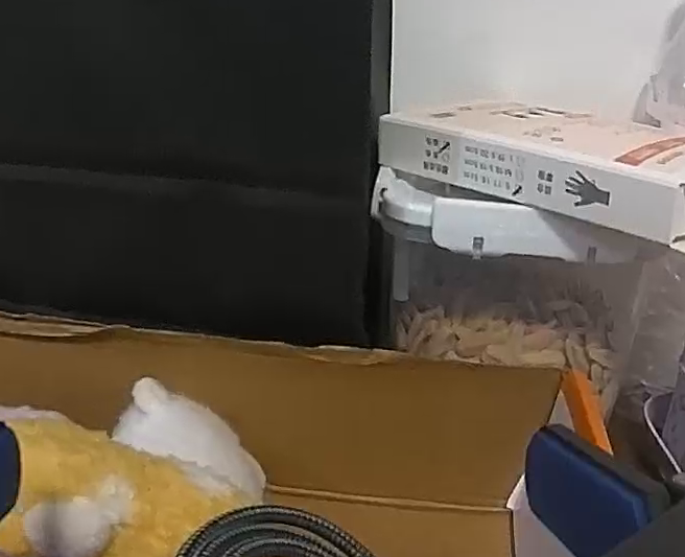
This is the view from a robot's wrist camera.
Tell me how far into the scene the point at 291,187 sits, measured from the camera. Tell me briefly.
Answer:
About 0.279 m.
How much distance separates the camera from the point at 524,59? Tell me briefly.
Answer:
Close to 0.364 m.
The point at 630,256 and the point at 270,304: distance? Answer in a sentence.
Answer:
My estimate is 0.135 m.
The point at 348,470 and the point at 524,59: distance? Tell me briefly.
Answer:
approx 0.211 m
